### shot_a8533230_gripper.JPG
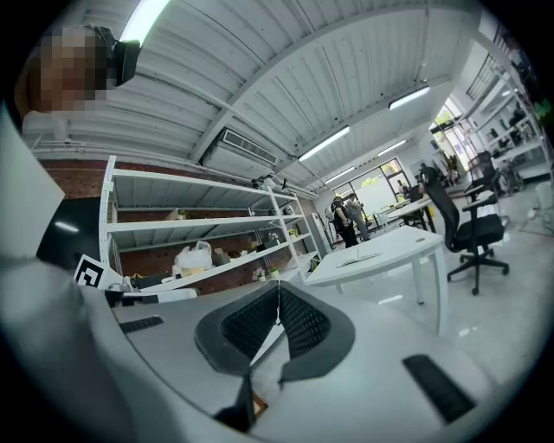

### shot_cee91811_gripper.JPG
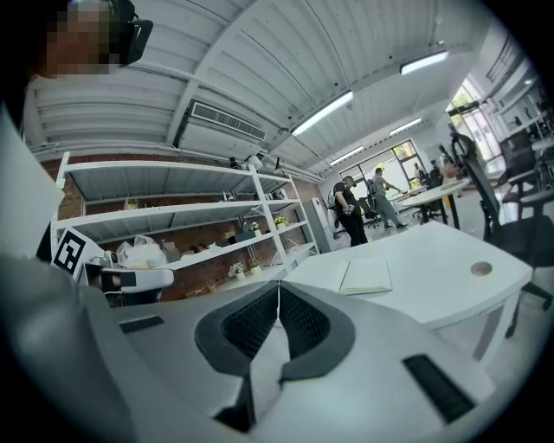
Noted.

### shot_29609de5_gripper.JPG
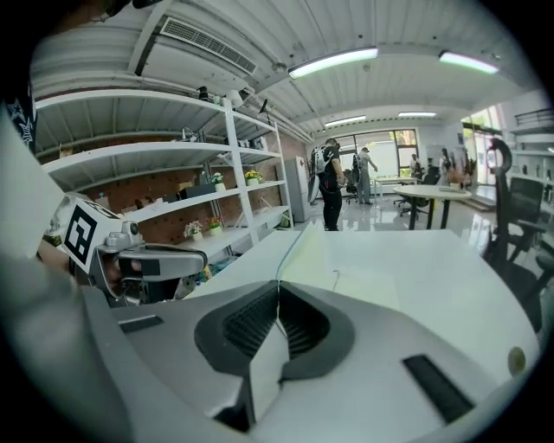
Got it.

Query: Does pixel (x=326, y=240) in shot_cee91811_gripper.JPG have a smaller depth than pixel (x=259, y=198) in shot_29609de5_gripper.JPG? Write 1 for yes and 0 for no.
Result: 0
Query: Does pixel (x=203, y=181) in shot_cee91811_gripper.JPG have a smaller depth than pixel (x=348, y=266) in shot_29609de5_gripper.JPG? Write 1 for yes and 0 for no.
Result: 0
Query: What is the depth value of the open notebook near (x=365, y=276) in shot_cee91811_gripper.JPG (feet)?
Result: 1.2 ft
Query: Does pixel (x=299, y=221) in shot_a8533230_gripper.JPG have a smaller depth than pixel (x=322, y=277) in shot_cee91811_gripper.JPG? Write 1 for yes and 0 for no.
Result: 0
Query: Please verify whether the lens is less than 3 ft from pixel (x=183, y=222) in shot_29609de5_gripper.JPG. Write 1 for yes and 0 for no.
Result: 0
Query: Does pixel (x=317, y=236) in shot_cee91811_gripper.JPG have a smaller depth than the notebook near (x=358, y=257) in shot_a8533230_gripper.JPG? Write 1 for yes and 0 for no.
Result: 0
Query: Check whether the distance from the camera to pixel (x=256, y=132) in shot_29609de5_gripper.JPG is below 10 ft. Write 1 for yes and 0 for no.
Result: 1
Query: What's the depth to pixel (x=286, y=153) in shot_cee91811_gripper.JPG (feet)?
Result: 11.0 ft
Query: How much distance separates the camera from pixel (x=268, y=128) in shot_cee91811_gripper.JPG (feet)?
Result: 7.4 ft
